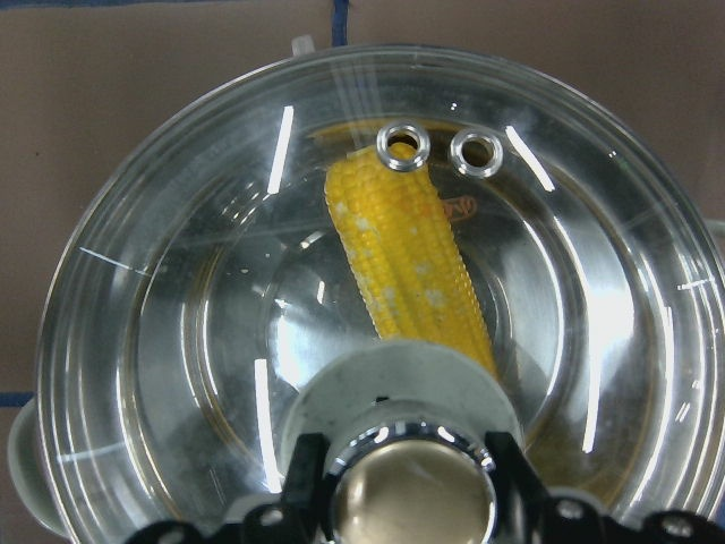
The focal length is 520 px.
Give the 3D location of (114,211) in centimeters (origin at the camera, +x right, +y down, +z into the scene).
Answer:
(-9.0, -2.0, 18.5)

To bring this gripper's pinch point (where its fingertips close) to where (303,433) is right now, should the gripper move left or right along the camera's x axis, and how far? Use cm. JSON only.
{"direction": "left", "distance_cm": 3.0}

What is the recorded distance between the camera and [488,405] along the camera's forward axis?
0.15 meters

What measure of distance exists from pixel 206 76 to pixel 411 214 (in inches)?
6.48

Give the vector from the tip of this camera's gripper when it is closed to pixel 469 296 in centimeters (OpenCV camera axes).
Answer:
(3.4, -4.8, 7.4)

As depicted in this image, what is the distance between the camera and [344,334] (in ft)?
0.92

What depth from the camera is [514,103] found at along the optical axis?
192 mm

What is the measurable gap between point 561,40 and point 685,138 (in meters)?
0.09

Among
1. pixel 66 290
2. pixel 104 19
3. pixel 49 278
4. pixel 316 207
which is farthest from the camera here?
pixel 49 278

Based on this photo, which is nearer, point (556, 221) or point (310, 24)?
point (556, 221)

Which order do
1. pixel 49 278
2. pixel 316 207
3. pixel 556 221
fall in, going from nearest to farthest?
1. pixel 556 221
2. pixel 316 207
3. pixel 49 278

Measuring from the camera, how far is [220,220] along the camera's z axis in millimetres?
225

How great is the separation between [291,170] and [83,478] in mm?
140

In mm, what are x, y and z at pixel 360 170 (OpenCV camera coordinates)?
(-4, -41, 217)

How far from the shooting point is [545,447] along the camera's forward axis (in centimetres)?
24.7

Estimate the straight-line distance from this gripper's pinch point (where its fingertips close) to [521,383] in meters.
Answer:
0.12

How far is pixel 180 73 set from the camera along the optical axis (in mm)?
301

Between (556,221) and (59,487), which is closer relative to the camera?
(59,487)

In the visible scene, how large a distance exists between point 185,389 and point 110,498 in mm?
56

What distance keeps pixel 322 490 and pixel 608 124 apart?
15.5cm

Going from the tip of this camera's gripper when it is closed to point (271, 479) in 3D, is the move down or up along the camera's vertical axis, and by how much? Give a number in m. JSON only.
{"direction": "down", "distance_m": 0.043}

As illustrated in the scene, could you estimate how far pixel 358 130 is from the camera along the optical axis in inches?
8.21

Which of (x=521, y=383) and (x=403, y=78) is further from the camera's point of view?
(x=521, y=383)

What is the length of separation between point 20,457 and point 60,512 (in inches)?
1.59

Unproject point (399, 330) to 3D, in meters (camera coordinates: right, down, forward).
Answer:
(0.013, 0.027, 0.226)

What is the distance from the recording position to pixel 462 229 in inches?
10.30

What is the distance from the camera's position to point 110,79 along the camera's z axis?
0.30 meters
